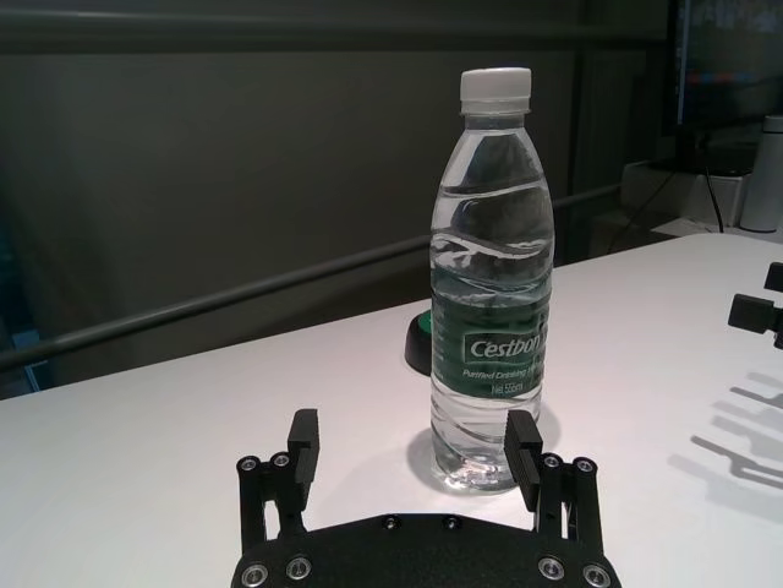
Width-wise, the bottle comes in at 2.4 inches.
Based on the photo, the length of the bottle is estimated at 8.9 inches.
The range from the camera to the bottle is 9.2 inches.
